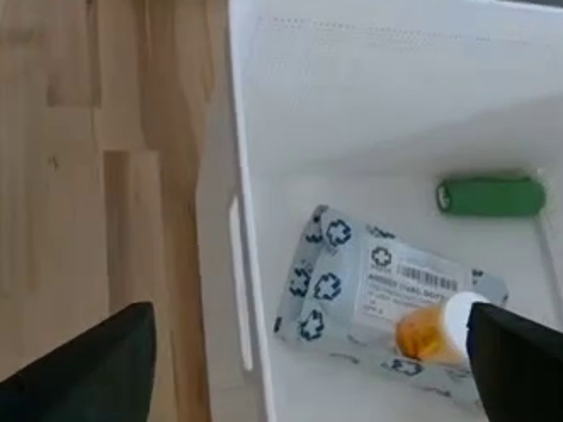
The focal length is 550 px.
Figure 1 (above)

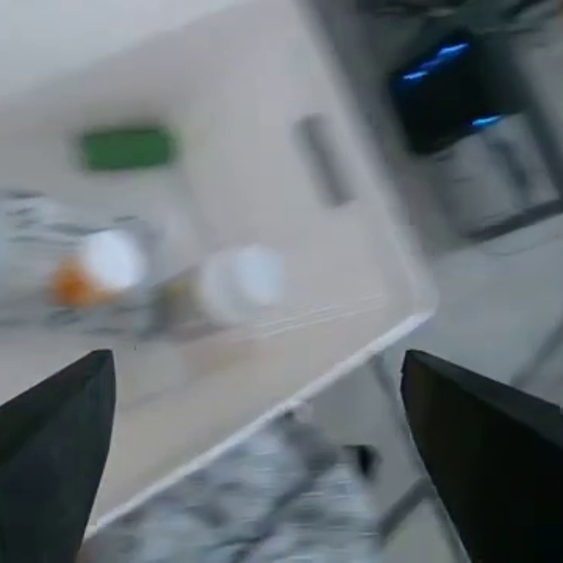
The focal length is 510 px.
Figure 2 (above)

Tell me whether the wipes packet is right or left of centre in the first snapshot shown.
Right.
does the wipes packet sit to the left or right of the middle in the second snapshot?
Left.
